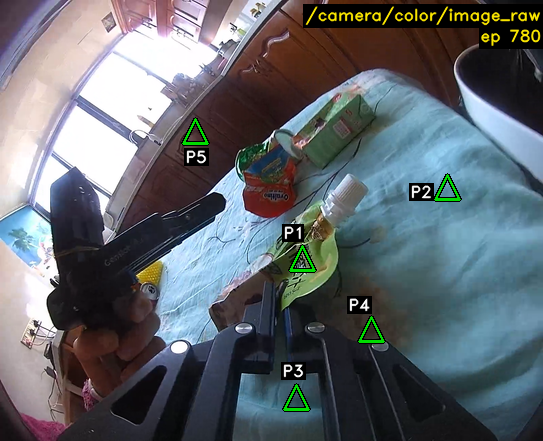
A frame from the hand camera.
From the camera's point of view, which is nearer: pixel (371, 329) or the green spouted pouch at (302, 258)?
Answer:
pixel (371, 329)
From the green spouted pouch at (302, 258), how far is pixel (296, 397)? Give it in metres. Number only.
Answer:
0.086
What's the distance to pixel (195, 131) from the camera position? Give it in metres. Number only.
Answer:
1.269
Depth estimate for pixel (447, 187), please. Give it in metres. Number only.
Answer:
0.087
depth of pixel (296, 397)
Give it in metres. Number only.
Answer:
0.094
